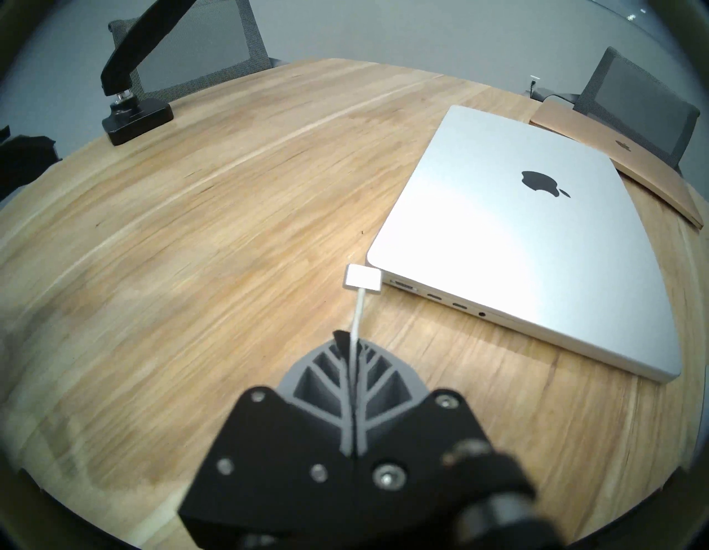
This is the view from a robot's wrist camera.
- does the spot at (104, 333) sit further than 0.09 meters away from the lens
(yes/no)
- yes
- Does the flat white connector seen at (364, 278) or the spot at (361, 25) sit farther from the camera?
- the spot at (361, 25)
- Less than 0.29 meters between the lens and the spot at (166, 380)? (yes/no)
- yes
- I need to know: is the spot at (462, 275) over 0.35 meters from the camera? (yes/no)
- no
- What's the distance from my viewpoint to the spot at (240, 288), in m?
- 0.166 meters
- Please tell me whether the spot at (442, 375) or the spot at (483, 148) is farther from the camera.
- the spot at (483, 148)
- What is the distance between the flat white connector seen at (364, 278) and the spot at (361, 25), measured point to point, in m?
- 2.632 meters
